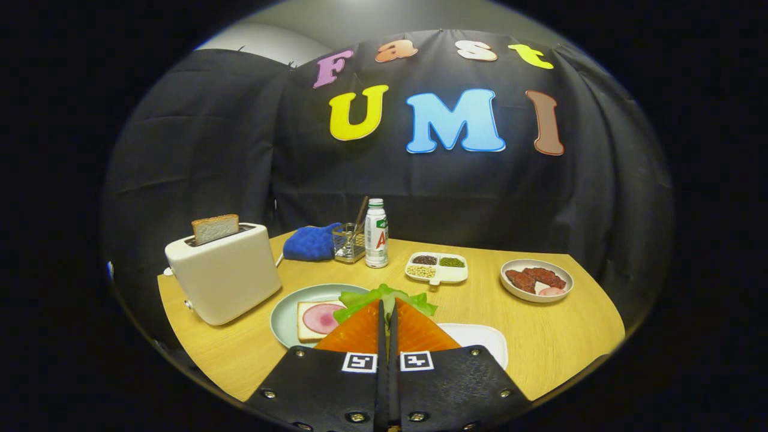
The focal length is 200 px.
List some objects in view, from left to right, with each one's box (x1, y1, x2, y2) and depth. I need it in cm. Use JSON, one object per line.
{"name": "light green plate", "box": [270, 284, 368, 348], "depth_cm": 26.2}
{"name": "blue cloth", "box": [283, 223, 341, 261], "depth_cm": 54.4}
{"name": "bread slice", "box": [297, 300, 344, 343], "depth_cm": 22.3}
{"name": "pink ham slice", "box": [302, 304, 344, 334], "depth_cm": 26.5}
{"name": "metal wire basket", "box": [332, 223, 365, 263], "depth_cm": 56.1}
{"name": "white bottle", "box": [365, 199, 389, 268], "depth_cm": 49.5}
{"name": "white divided tray", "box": [405, 251, 468, 286], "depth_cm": 45.7}
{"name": "white bowl", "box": [500, 259, 574, 303], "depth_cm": 46.1}
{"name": "brown meat slice", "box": [505, 269, 536, 294], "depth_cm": 36.5}
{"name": "brown meat slice", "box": [523, 268, 565, 289], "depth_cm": 36.1}

